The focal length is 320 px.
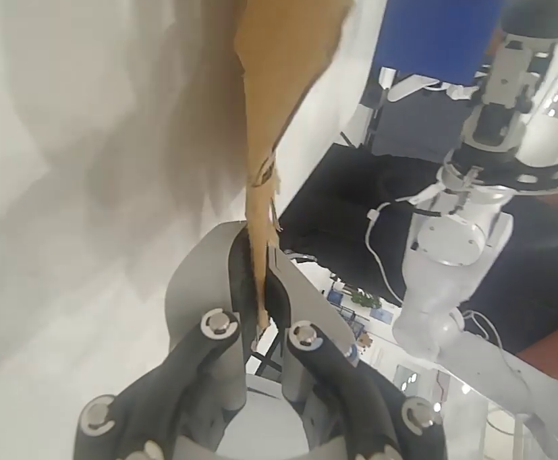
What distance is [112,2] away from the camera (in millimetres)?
101

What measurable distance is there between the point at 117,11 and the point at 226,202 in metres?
0.13

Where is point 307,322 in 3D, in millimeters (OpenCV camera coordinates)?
(8, 27, 93)

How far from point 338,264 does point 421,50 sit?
0.47 metres

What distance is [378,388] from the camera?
78 millimetres

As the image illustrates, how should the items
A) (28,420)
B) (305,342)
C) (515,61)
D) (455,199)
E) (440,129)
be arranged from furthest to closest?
(440,129) > (455,199) > (515,61) > (28,420) > (305,342)

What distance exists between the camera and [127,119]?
12.3 cm

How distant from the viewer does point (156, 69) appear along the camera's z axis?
12.8 cm

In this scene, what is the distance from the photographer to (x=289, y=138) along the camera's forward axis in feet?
0.97

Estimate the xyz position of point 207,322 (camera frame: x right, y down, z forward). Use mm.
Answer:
(-20, 26, 89)

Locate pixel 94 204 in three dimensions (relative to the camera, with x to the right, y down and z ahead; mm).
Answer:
(-71, -10, 121)

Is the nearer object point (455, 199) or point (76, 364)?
point (76, 364)

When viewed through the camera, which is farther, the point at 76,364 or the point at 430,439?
the point at 76,364

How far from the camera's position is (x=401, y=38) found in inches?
22.40

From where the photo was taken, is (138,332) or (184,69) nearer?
(184,69)

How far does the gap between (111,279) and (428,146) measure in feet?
12.24

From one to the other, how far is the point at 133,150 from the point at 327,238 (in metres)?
0.72

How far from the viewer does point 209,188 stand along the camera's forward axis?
0.20 m

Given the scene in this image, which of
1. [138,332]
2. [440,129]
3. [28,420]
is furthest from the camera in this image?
[440,129]

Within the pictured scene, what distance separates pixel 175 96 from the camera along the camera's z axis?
143 mm

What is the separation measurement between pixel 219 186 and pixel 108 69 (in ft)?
0.34

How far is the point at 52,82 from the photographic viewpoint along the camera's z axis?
0.09 metres

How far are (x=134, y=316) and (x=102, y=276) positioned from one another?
41mm
